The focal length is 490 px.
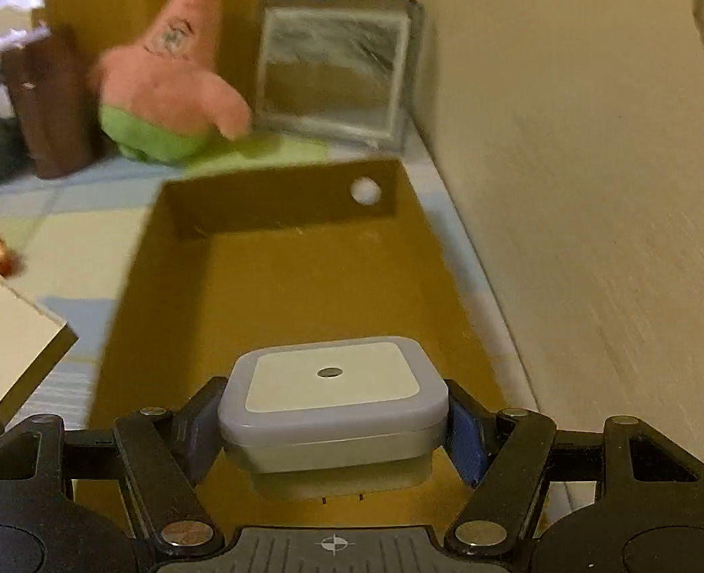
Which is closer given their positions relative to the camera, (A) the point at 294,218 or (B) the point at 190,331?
(B) the point at 190,331

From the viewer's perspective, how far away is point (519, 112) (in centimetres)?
32.1

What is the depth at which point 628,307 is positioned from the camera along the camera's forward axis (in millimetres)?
212

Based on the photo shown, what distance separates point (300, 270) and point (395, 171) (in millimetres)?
122

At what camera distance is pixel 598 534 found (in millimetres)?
55

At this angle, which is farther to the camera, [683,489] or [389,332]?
[389,332]

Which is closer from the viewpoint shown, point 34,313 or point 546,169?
point 34,313

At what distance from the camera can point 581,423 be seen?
25.7cm

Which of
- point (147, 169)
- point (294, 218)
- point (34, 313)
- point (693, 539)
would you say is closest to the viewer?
point (693, 539)

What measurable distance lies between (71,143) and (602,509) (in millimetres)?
674

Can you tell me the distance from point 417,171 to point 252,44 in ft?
0.903

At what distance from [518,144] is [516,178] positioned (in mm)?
25

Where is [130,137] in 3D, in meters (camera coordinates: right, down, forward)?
(-0.263, -0.176, 0.537)

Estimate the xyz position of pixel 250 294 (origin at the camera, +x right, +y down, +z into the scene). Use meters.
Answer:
(-0.081, 0.007, 0.395)

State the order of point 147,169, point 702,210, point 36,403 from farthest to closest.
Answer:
point 147,169 → point 36,403 → point 702,210

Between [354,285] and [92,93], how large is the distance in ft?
1.495

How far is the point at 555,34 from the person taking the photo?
24.8 cm

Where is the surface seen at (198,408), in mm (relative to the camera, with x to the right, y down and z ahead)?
(-35, 28, 110)

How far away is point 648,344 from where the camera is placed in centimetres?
19.5

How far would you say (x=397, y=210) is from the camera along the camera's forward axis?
17.84 inches

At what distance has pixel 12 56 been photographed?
470 mm

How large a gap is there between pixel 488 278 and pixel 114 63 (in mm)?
502

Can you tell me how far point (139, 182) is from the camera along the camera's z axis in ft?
1.797
